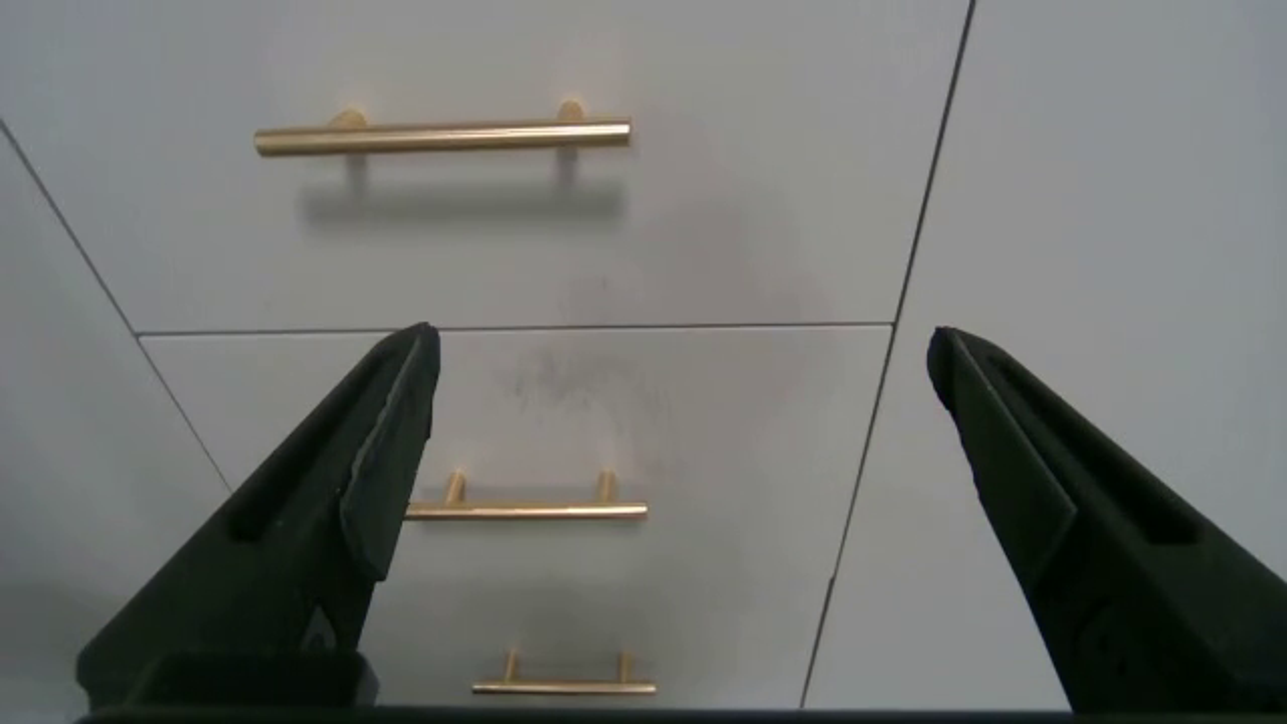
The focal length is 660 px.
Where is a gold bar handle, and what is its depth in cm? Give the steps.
Location: (574, 131)
Edge pixels: (256, 133), (630, 123)
Size in the image = √((630 − 256)² + (133 − 123)²) = 374 px
True size ≈ 15.3 cm
Depth = focal length × true size / size in the image = 660 × 15.3 / 374 = 27.0 cm
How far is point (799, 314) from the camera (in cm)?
36.7
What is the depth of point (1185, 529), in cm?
7.7
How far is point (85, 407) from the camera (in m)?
0.390
